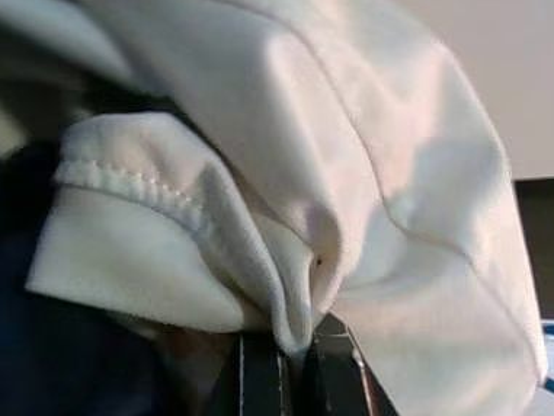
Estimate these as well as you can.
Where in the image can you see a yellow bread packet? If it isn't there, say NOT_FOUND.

NOT_FOUND

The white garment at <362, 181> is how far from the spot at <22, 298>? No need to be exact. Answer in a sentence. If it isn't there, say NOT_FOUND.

It's about 6 cm.

